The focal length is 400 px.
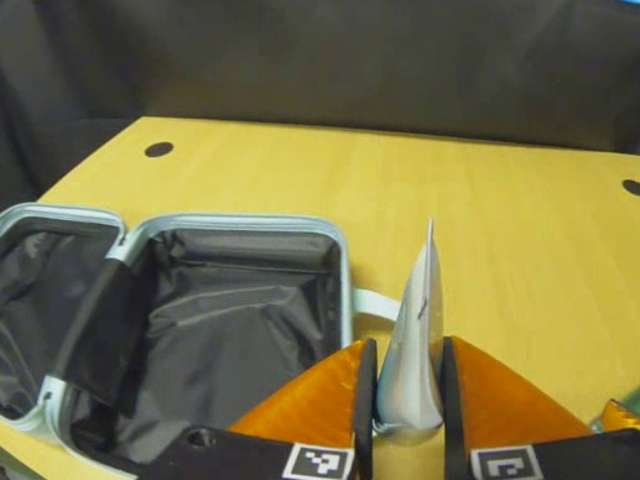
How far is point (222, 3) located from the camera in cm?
52.9

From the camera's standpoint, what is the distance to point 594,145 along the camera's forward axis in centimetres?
59.6

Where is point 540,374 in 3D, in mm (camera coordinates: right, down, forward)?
(184, 145, 296)

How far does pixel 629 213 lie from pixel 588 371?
315 mm

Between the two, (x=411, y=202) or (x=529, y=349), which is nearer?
(x=529, y=349)

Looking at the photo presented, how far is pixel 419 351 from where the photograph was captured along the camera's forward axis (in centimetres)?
11.3

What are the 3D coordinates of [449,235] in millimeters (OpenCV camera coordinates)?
(153, -4, 452)

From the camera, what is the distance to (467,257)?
42.0cm

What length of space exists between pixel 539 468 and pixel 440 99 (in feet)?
2.115

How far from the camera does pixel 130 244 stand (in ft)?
1.204

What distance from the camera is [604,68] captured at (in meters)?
0.479

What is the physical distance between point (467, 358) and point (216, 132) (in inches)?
26.50

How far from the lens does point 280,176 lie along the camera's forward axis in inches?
22.49

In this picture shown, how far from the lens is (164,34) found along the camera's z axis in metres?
0.589

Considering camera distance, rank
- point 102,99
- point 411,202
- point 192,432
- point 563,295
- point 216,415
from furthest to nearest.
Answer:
point 102,99 → point 411,202 → point 563,295 → point 216,415 → point 192,432

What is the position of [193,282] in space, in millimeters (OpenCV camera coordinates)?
(-132, 53, 397)

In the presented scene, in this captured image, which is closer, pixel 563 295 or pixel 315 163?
pixel 563 295

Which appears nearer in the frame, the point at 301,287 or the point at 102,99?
the point at 301,287

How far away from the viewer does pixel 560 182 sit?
0.515 metres

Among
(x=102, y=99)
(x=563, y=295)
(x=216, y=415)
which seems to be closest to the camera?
(x=216, y=415)

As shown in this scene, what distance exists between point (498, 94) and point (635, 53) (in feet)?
0.911

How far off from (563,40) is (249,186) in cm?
56.1

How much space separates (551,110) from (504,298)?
434 mm
